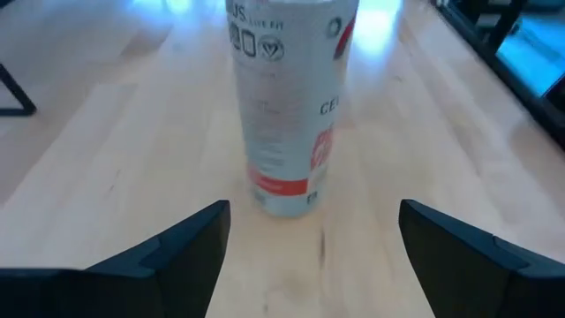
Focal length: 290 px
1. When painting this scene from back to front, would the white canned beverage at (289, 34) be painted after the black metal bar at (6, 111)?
Yes.
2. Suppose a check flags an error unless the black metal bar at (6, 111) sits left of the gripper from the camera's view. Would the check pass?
Yes.
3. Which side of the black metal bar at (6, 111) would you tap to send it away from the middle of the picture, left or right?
Right.
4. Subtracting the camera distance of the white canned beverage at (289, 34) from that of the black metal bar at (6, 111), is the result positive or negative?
Positive.
